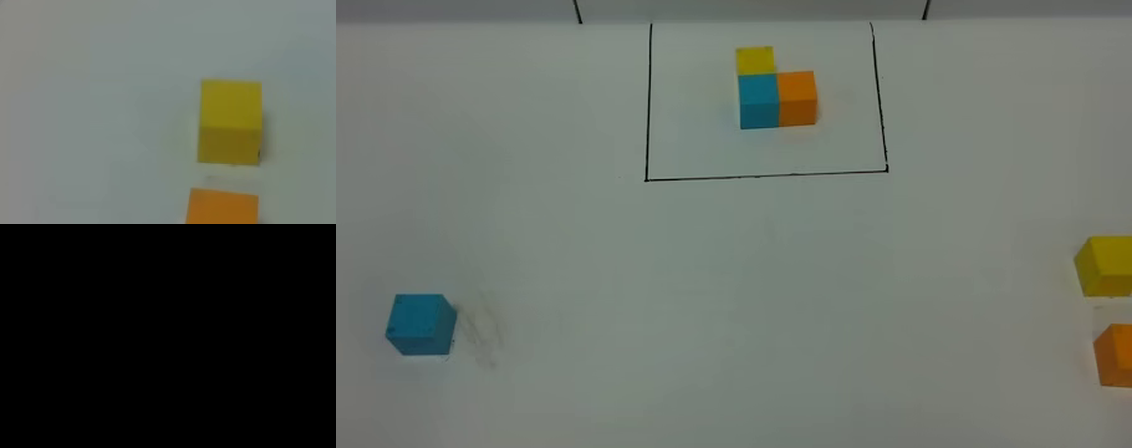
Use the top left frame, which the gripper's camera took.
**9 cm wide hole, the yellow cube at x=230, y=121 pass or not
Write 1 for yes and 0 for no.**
1

